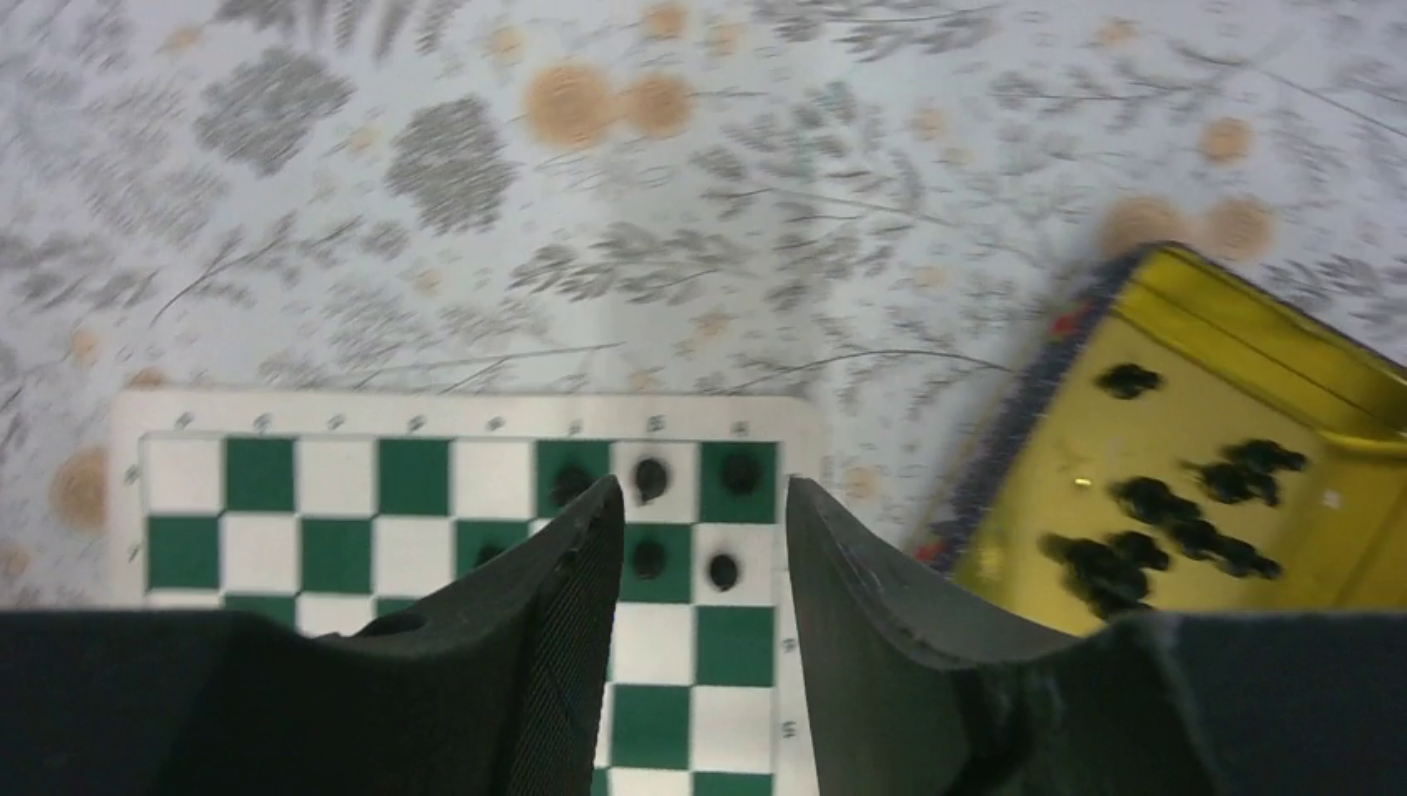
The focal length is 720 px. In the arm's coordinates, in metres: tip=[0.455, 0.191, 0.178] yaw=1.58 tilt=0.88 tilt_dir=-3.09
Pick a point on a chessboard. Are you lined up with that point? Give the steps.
Chessboard: at (309, 504)
Going straight down, the gripper lands at: (729, 447)
Error right in the image ≈ -0.195 m
Error up in the image ≈ -0.027 m
Image right, in the arm's axes = (cos(yaw), sin(yaw)) = (cos(1.58), sin(1.58)) = (-0.009, 1.000)
Image up, in the arm's axes = (-sin(yaw), cos(yaw)) = (-1.000, -0.009)
Move = error right × image right + error up × image up = -0.195 × (-0.009, 1.000) + (-0.027) × (-1.000, -0.009) = (0.029, -0.195) m
Target = tip + move = (0.455, 0.191) + (0.029, -0.195) = (0.484, -0.004) m
Length of the move = √(0.029² + (-0.195)²) = 0.197 m
Lined up (within 0.02 m)? 0.197 ≥ 0.02, so no
